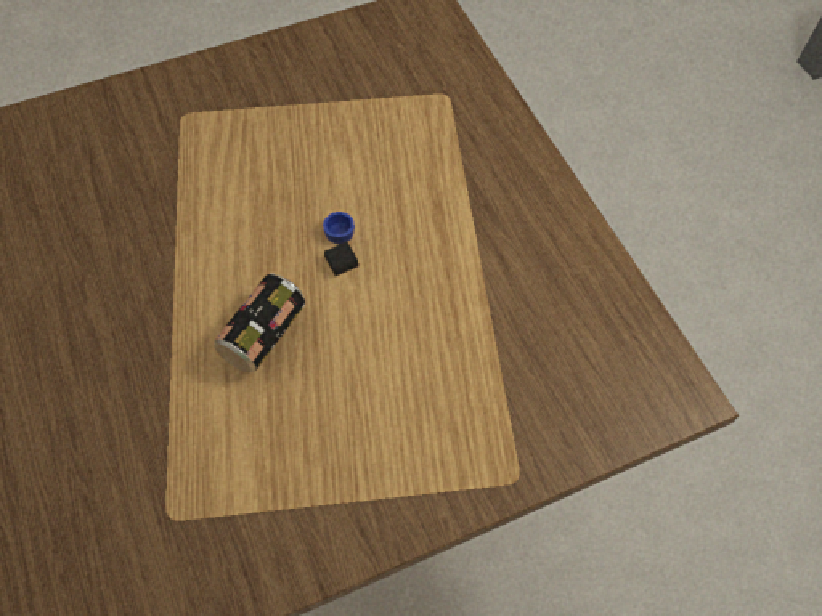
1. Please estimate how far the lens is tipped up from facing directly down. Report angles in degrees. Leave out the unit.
30
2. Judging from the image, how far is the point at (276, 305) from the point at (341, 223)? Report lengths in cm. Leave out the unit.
19.7
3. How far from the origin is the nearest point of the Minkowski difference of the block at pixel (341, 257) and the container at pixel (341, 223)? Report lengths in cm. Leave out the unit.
0.9
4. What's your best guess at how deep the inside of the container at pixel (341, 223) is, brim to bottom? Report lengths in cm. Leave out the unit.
1.8
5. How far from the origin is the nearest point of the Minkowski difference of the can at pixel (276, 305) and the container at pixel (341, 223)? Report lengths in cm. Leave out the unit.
11.0
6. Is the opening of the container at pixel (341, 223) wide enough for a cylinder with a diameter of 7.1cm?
Nope.
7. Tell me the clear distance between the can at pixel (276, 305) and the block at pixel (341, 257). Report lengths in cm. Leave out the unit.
6.5
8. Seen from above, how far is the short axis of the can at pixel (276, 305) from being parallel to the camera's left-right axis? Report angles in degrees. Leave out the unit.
29
